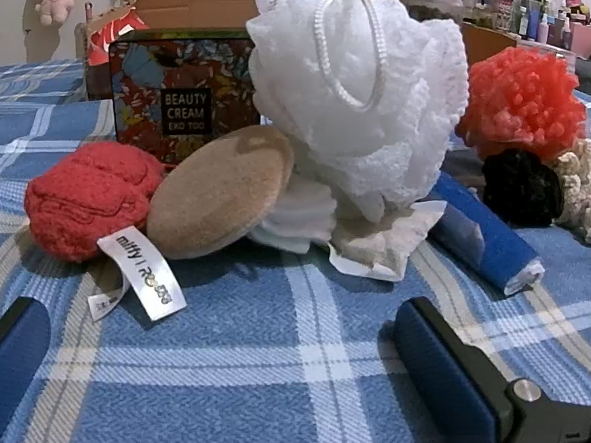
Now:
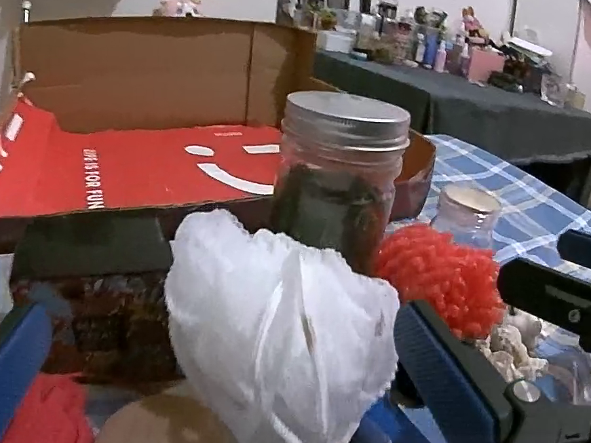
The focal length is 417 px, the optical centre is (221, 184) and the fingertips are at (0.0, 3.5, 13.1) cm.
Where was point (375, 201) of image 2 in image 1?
out of view
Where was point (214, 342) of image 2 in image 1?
[284, 34]
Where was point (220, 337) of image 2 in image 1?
[288, 32]
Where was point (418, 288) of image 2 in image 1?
[494, 89]
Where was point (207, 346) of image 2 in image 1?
[278, 42]
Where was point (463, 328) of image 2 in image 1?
[544, 130]
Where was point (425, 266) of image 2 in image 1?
[500, 71]
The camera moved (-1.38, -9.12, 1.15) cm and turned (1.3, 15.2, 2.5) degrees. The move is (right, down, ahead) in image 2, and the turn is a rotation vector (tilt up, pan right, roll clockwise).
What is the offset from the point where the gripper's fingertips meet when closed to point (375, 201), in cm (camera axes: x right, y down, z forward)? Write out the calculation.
In image 1: out of view, so can't triangulate
Estimated depth ≈ 17.2 cm
Right of the camera ≈ 6.7 cm
Down from the camera ≈ 0.7 cm
From the fingertips = (right, down, depth) - fingertips = (6.7, 0.7, 17.2) - (0.0, 3.5, 13.1) = (6.7, -2.8, 4.1) cm
Between the fingers? no
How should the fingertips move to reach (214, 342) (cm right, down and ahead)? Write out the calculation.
In image 1: (284, 34)
Lens distortion: small
With the camera's turn undone = (284, 34) rotated by (-1.3, -15.2, -2.5) degrees = (166, 45)
Disparity in y = 45 - 342 = -297 px
Pixels from centre = 45 - 184 = -139 px
Depth = (focal length · move down - pixels from centre · move ahead) / disparity = (417 · (-9.12) - (-139) · 1.15) / (-297) = (-3803.04 - (-159.85)) / (-297) = -3643.19 / (-297) = 12.3 cm
Right of the camera ≈ -0.2 cm
Down from the camera ≈ 4.9 cm
From the fingertips = (right, down, depth) - fingertips = (-0.2, 4.9, 12.3) - (0.0, 3.5, 13.1) = (-0.2, 1.4, -0.8) cm
Between the fingers? maybe
